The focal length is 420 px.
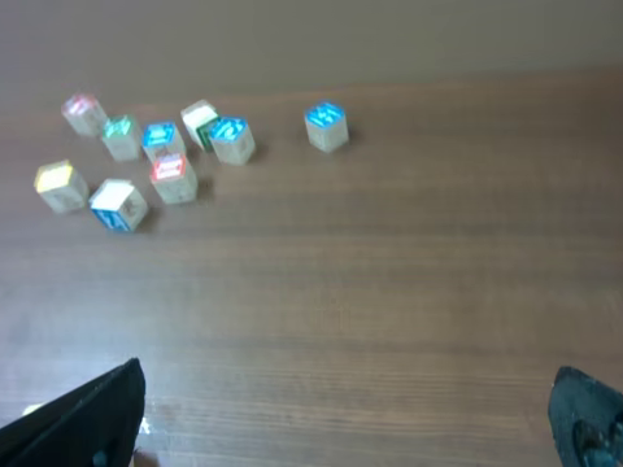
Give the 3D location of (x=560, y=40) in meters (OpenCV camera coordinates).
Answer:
(0.264, -0.205, 0.422)

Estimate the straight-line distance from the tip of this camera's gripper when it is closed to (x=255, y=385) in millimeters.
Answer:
199

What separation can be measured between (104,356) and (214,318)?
0.081 metres

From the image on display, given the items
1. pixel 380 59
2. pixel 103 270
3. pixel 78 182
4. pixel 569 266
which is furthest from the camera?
pixel 380 59

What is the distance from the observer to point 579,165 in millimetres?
347

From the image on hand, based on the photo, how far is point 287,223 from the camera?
36.6 centimetres

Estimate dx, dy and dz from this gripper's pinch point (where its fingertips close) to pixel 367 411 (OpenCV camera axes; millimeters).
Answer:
(26, 73, 158)

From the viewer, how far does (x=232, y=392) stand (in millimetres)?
278

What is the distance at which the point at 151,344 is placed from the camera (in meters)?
0.314

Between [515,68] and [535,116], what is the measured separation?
87 mm

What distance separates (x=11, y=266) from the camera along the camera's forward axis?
1.296 feet

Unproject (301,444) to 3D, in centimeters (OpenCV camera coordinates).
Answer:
(-0.5, 12.4, 24.9)

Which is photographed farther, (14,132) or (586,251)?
(14,132)

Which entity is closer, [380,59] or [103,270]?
[103,270]

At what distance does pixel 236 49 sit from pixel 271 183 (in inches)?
7.30

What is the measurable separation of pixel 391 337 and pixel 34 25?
52.3cm

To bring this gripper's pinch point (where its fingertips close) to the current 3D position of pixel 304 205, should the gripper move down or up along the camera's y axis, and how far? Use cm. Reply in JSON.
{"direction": "up", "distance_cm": 5.9}

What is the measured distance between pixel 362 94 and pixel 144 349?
0.343 metres

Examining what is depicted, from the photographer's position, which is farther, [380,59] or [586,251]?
[380,59]

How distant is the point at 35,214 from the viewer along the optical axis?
1.439ft

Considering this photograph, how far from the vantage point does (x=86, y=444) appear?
79 millimetres

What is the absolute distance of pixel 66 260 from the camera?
388mm

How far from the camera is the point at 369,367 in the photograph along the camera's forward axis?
0.885 ft

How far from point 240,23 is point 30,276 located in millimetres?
322

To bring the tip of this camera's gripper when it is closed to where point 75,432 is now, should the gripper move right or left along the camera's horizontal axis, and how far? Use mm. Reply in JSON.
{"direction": "left", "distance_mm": 48}

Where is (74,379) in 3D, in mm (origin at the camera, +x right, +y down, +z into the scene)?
(-165, 102, 308)

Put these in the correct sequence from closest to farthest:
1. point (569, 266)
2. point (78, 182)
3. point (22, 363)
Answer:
point (569, 266), point (22, 363), point (78, 182)
